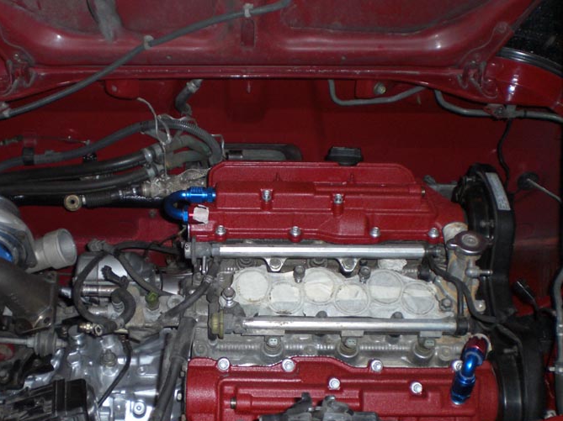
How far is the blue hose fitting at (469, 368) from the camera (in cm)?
92.2
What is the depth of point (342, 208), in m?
1.08
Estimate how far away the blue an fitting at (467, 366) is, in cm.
92.2
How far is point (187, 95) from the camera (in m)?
1.20
